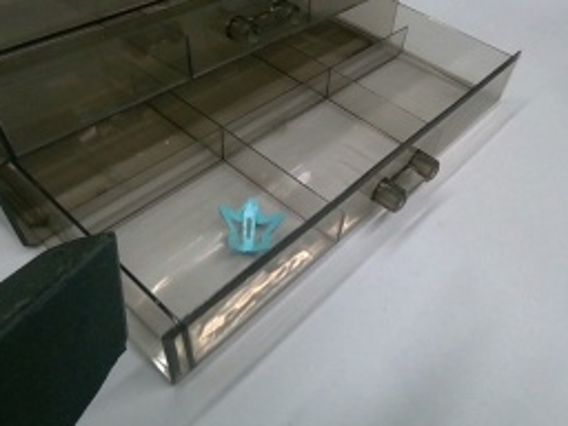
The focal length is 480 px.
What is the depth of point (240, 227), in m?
0.188
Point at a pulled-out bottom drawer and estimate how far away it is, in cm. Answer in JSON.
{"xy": [231, 176], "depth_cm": 20.8}
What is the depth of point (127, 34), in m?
0.161
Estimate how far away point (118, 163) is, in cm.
20.7
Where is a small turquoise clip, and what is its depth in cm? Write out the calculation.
Location: (251, 225)
Opposite edges: (221, 214), (269, 236)
Span in the image = √((269 - 221)² + (236 - 214)²) = 53 px
Actual span ≈ 2.1 cm
Distance from the camera = focal length · actual span / span in the image = 480 · 2.1 / 53 = 19.0 cm
